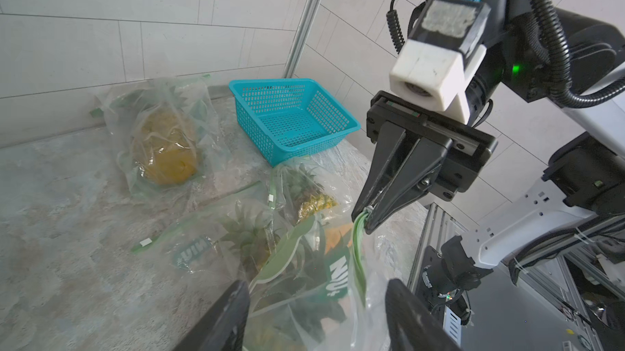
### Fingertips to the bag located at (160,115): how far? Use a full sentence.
The bag located at (160,115) lies roughly 0.43 meters from the fingertips.

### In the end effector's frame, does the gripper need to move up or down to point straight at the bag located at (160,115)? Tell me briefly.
Move the gripper down.

